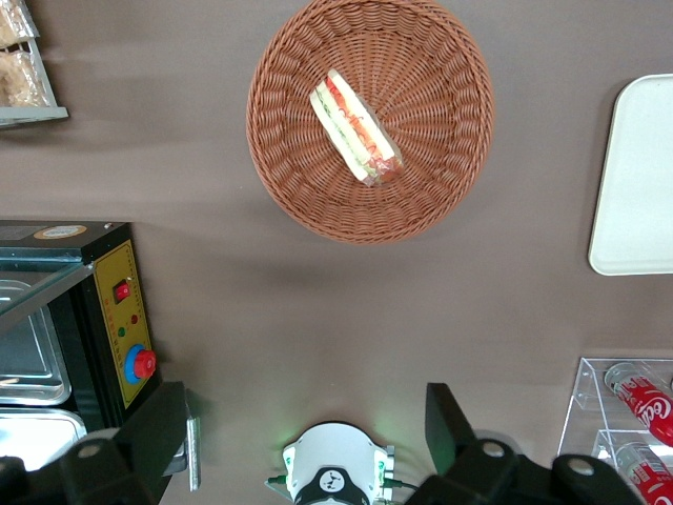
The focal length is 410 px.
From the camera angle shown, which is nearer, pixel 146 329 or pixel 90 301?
pixel 90 301

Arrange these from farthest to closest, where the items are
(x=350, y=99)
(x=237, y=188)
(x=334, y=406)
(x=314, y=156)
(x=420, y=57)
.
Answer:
(x=334, y=406) > (x=237, y=188) > (x=314, y=156) > (x=420, y=57) > (x=350, y=99)

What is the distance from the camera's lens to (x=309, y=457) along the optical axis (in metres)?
0.66

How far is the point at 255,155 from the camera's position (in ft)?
1.65

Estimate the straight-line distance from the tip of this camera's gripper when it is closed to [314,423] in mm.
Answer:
613

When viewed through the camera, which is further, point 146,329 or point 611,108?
point 146,329

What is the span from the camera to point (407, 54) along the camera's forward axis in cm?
48.9

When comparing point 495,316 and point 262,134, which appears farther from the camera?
point 495,316

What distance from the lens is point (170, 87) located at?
0.53 m

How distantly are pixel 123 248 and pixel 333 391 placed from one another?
1.320ft

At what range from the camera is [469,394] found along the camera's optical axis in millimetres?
687

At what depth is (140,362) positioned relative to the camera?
2.031ft

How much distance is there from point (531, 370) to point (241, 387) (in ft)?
1.60

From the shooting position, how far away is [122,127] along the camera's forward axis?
1.810 ft

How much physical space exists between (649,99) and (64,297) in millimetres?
767

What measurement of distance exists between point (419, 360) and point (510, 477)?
59.0 cm

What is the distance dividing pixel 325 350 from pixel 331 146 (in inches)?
12.88

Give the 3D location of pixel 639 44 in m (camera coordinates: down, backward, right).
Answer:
(-0.256, -0.488, 0.360)

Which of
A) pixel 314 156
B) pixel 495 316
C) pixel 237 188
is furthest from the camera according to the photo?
pixel 495 316

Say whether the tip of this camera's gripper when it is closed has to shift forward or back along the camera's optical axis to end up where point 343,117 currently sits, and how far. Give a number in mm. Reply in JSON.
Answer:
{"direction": "forward", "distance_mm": 294}

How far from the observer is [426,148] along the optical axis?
529 mm

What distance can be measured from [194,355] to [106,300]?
0.19 meters

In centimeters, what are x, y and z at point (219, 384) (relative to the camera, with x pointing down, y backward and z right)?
(21.9, -70.4, -20.8)

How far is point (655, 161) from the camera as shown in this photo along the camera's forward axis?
21.06 inches

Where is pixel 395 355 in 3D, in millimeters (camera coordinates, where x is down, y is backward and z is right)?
(158, -665, 92)

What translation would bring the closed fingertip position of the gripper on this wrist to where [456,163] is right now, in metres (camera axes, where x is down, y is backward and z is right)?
(-0.172, -0.351, 0.161)

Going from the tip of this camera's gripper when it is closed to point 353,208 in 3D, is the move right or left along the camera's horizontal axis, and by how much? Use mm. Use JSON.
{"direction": "right", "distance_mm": 32}
